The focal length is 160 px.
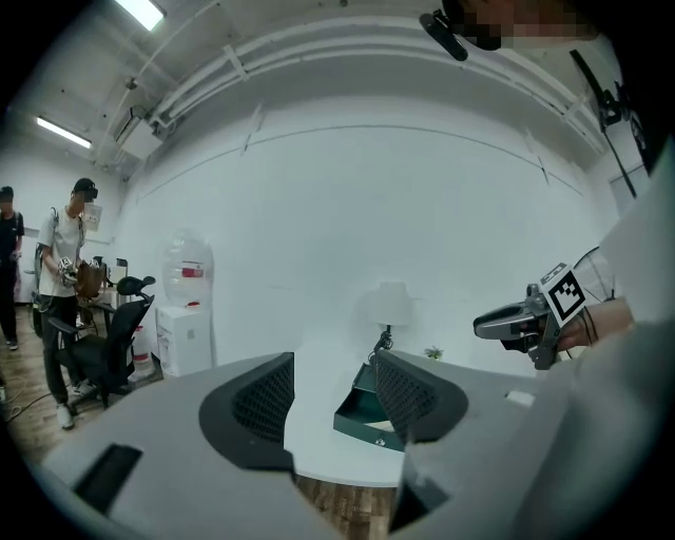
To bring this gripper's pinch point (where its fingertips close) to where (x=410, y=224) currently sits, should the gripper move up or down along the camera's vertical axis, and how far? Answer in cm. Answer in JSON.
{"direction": "up", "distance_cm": 30.5}

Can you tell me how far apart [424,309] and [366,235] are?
19.03 inches

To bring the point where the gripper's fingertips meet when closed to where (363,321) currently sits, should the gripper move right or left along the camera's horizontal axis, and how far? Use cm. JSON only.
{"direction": "right", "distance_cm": 12.0}

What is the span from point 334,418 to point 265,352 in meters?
0.732

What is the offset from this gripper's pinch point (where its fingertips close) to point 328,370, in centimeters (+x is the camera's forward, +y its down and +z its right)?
(68.0, 49.2, -6.0)

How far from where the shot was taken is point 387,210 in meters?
0.813

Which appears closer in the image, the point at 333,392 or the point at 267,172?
the point at 333,392

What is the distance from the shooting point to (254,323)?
0.892 m

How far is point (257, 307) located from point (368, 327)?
0.656 meters

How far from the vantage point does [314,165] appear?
0.921 m

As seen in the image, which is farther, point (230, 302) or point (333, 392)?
point (230, 302)

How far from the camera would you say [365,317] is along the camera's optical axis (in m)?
0.781

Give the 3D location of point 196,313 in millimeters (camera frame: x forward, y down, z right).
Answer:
(843, 285, -945)

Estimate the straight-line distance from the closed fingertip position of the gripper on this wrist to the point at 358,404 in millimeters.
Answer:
464

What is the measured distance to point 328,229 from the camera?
0.859m

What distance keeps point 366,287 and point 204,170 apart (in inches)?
73.72

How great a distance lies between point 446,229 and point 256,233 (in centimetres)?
112.1

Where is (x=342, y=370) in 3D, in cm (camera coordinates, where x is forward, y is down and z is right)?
(77.5, 53.5, 2.3)

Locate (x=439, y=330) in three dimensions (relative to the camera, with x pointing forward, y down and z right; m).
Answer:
(0.710, 0.305, 0.519)

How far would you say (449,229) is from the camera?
743 mm

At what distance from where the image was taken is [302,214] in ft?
2.944

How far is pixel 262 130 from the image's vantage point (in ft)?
3.463

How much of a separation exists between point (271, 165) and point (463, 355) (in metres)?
1.718

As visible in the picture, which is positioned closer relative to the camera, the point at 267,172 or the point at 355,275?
the point at 355,275

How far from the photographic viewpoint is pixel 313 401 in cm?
78.9
